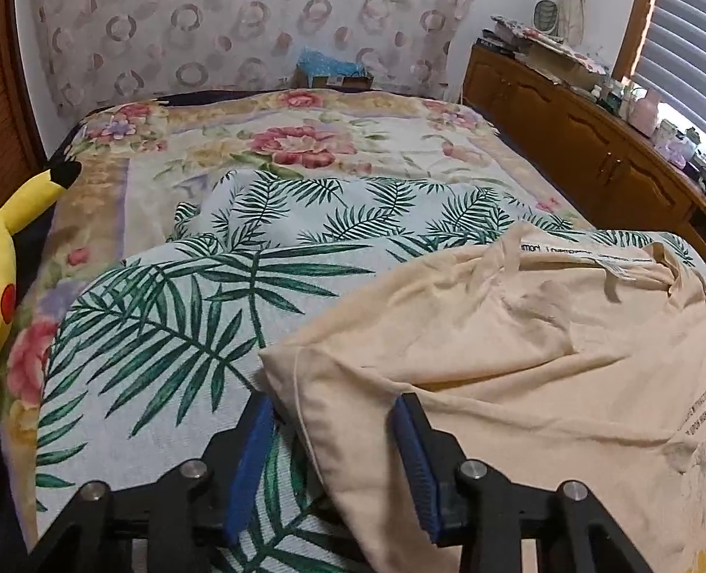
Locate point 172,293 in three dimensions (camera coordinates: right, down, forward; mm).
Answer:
(-84, 2, 149)

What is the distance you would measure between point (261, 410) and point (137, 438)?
0.177ft

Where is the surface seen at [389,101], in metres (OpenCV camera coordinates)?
(0.131, -0.643, 1.094)

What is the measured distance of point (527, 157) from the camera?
1.048 metres

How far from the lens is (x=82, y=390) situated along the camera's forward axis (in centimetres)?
11.0

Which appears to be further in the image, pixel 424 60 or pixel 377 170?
pixel 424 60

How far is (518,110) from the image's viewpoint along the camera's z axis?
1.524m

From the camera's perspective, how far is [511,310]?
0.533 feet

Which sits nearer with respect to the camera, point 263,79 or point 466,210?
point 466,210

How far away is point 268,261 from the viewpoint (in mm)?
169

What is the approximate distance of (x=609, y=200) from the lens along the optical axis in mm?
1147

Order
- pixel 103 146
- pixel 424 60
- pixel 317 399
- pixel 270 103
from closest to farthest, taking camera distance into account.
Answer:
pixel 317 399, pixel 103 146, pixel 270 103, pixel 424 60

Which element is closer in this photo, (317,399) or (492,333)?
(317,399)

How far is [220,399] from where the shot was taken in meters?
0.120

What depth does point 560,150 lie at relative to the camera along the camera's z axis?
4.394ft

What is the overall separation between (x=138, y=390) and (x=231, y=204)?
1.277 ft

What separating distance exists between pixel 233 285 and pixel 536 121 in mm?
1796

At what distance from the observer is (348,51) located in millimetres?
1532

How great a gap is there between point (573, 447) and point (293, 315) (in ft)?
0.459

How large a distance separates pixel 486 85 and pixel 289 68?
110.2 centimetres

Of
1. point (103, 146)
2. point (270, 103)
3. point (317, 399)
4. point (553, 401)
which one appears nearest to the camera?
point (317, 399)

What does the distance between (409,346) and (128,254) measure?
1.676 ft

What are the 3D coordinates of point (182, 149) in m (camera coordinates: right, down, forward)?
(-0.420, -0.351, 0.760)
